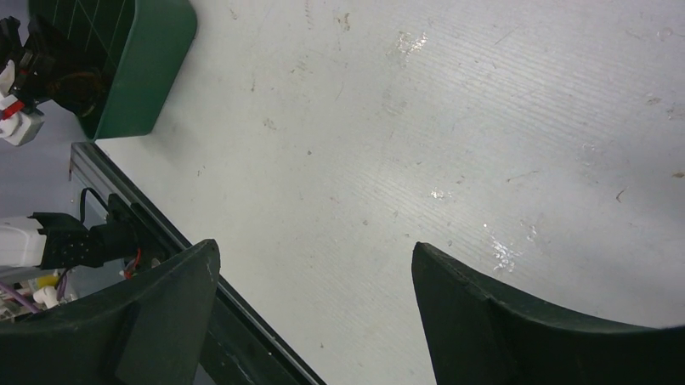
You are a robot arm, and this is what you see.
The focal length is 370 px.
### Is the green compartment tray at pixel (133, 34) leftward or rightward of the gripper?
left

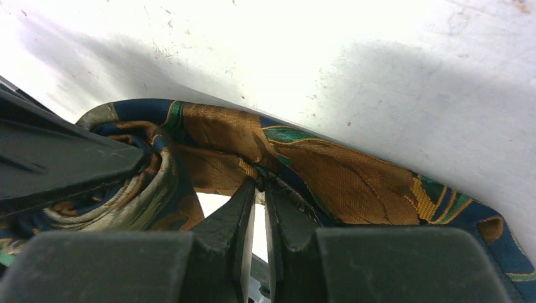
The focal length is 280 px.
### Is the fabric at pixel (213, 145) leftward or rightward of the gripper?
left

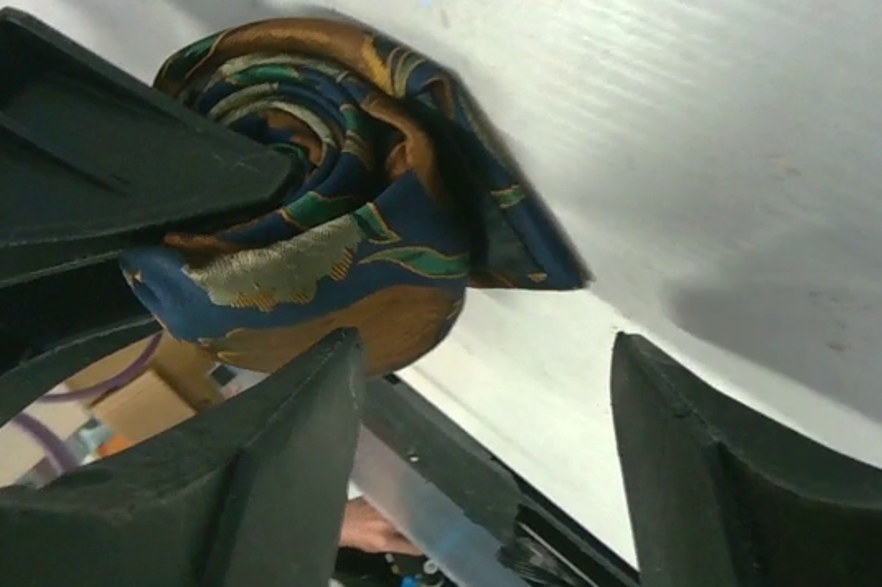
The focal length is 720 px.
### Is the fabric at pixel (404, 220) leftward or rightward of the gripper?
left

